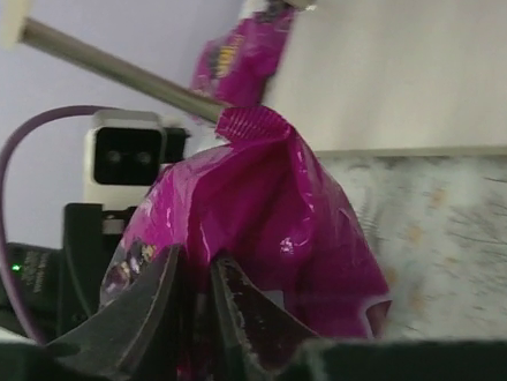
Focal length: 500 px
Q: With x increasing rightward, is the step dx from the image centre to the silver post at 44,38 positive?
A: no
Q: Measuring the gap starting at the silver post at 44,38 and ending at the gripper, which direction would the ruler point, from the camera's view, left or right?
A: right
